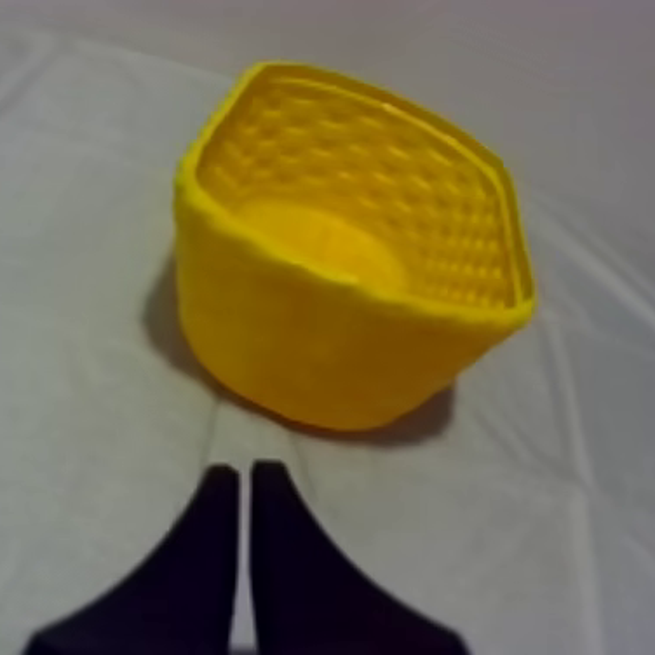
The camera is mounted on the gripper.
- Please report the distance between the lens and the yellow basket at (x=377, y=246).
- about 0.471 meters
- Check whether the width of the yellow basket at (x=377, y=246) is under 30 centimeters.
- yes
